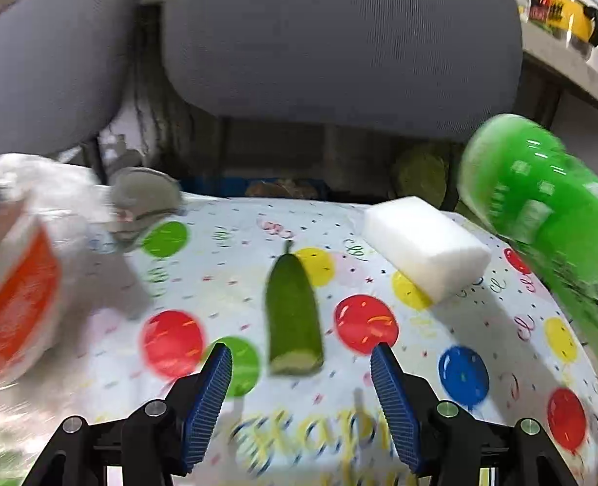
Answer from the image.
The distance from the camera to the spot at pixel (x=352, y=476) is 109 millimeters.
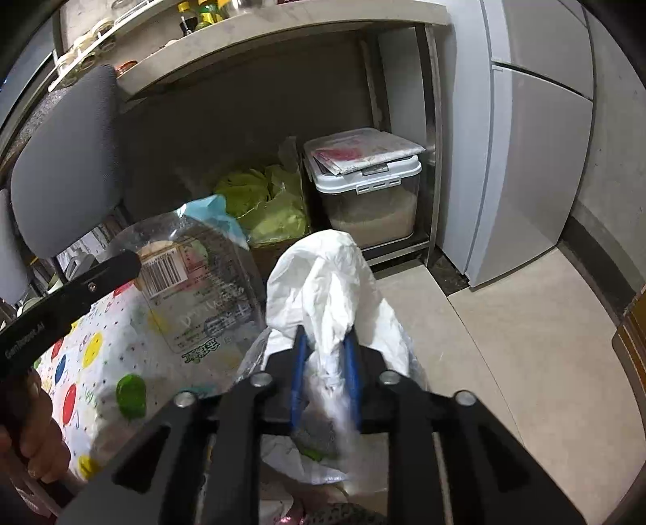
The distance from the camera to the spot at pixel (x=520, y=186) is 390 millimeters.
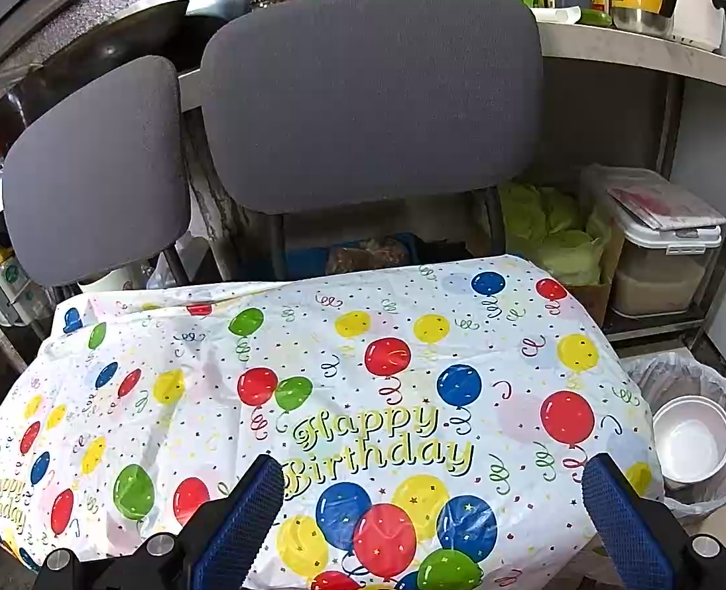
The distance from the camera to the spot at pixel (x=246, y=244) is 1129 millimeters.
